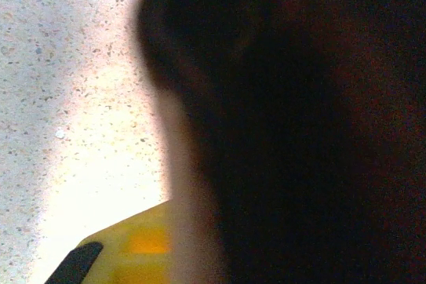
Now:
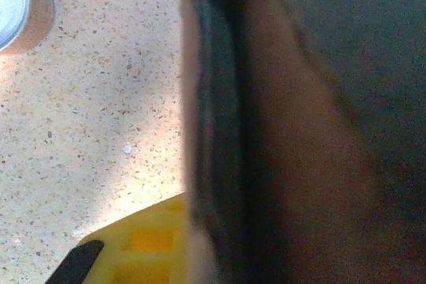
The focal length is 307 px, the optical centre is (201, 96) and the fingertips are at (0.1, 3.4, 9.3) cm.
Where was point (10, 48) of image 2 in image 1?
out of view
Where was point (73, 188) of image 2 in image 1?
[13, 184]
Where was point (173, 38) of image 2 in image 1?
[79, 11]
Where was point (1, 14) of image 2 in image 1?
out of view
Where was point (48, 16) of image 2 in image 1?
out of view
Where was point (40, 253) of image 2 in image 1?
out of view
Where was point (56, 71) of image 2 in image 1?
out of view
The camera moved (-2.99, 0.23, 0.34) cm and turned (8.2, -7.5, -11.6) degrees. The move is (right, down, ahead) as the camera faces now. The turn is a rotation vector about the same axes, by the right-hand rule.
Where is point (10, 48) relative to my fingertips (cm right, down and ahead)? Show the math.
Match in image 1: out of view, so can't triangulate
Depth by eye ≈ 18.8 cm
Right of the camera ≈ -11.9 cm
Down from the camera ≈ -3.0 cm
Offset = (right, down, depth) − fingertips = (-11.9, -3.0, 18.8) − (0.1, 3.4, 9.3) = (-12.0, -6.4, 9.5) cm
Between the fingers? no
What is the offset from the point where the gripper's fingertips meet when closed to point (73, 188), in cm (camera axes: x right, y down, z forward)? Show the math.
Match in image 1: (13, 184)
Lens distortion: small
Without the rotation = (13, 184) rotated by (-8.2, 7.5, 11.6) degrees = (40, 190)
Disparity in x = 40 − 73 = -33 px
Pixels from centre = 40 − 201 = -161 px
Depth = (focal length × move right − pixels from centre × move ahead) / disparity = (307 × (-2.99) − (-161) × 0.34) / (-33) = (-917.93 − (-54.74)) / (-33) = -863.19 / (-33) = 26.2 cm
Right of the camera ≈ -11.1 cm
Down from the camera ≈ 7.9 cm
Offset = (right, down, depth) − fingertips = (-11.1, 7.9, 26.2) − (0.1, 3.4, 9.3) = (-11.2, 4.5, 16.9) cm
Between the fingers? no
